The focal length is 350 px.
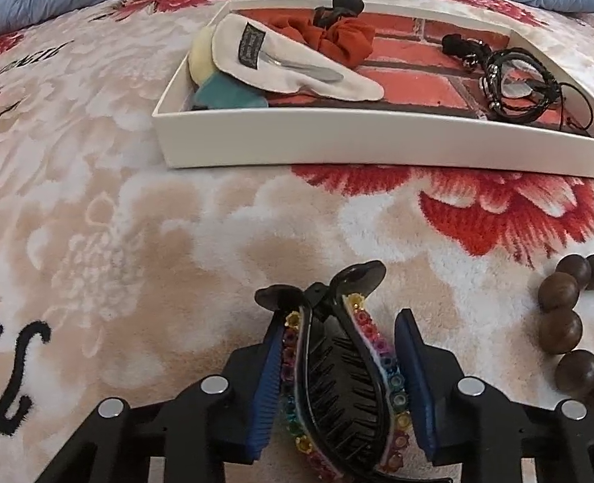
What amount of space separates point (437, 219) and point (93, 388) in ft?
0.56

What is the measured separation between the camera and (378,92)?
22.5 cm

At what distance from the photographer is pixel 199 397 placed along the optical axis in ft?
0.24

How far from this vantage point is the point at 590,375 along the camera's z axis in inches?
3.63

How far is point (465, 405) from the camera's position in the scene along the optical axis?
0.07m

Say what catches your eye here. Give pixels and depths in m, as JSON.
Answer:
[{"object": "red scrunchie", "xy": [342, 33], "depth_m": 0.225}, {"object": "white tray", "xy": [399, 150], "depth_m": 0.175}]

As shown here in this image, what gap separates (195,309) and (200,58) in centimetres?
15.7

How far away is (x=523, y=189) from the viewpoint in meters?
0.18

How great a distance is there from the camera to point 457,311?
0.13m

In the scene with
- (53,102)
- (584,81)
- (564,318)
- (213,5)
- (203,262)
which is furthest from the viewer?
(213,5)

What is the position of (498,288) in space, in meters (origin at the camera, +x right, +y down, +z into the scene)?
(0.088, 0.021, 0.137)

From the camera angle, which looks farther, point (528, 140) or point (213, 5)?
point (213, 5)

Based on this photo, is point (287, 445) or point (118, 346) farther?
point (118, 346)

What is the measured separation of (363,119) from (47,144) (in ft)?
0.75

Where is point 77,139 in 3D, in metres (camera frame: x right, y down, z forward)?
(-0.160, -0.070, 0.210)

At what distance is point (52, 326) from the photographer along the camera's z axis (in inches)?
5.04

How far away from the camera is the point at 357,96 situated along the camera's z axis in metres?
0.22

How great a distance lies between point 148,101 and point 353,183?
0.556 ft
